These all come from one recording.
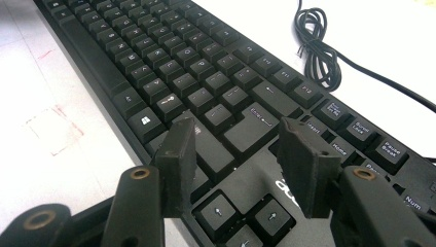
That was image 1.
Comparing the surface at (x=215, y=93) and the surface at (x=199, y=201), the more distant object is the surface at (x=215, y=93).
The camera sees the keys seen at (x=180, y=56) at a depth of 17.5 centimeters.
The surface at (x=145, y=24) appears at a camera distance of 20.1 centimeters.
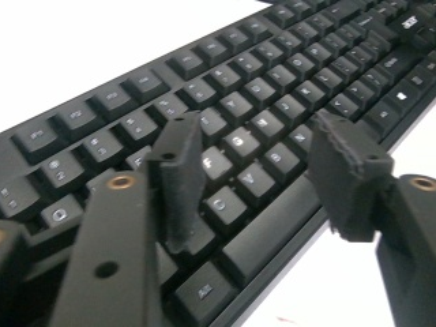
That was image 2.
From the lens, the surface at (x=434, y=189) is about 6.9 centimeters away.
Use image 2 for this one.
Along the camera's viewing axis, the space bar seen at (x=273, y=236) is 12.5 centimeters out.
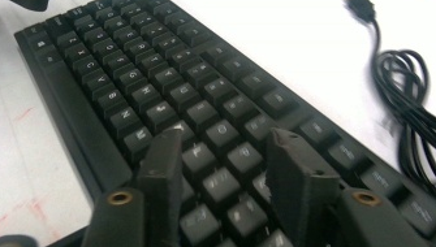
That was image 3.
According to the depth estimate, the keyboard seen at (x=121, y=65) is 19.0 centimeters from the camera.
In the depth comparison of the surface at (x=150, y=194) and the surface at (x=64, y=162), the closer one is the surface at (x=150, y=194).
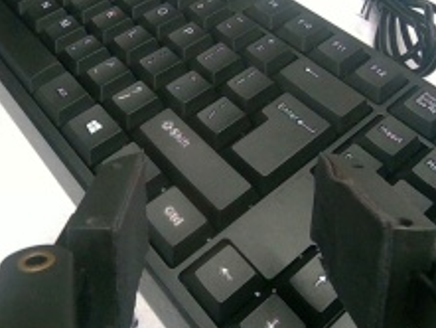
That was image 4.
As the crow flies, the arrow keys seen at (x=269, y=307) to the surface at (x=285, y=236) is 2.4 centimeters.
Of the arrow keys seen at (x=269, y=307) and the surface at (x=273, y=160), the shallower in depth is the arrow keys seen at (x=269, y=307).
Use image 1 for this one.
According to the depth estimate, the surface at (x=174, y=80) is 16.6 centimeters from the camera.
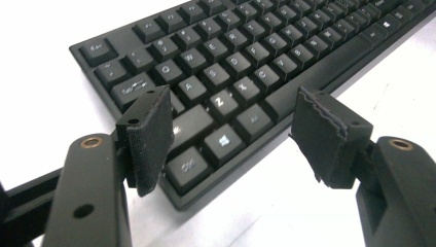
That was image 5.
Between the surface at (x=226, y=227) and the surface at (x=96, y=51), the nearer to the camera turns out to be the surface at (x=226, y=227).
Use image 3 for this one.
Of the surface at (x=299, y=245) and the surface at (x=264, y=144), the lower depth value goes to the surface at (x=299, y=245).
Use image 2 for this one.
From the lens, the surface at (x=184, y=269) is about 11.6 centimeters away.
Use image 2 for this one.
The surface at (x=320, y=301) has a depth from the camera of 12.9 centimeters.
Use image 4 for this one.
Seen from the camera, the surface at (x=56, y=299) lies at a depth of 5.8 centimeters.
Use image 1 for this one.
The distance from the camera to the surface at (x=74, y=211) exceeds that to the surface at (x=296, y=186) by 4.6 centimeters.
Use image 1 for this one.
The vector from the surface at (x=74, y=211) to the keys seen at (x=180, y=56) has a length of 12.5 centimeters.
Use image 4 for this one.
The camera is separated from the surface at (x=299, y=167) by 14.9 centimeters.
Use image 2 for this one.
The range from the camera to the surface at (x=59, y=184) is 12.4 centimeters.
